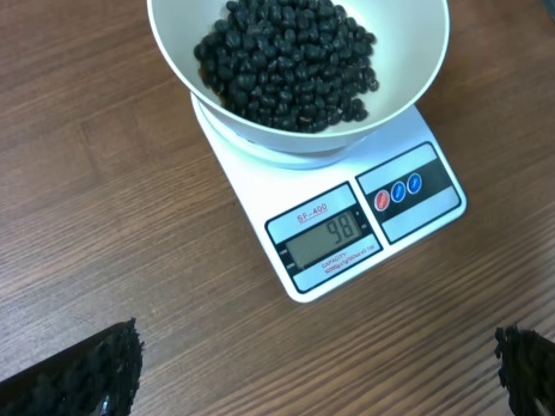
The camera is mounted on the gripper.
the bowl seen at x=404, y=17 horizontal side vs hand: Right.
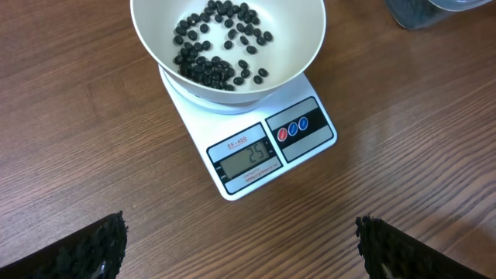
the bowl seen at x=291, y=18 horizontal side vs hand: Right.
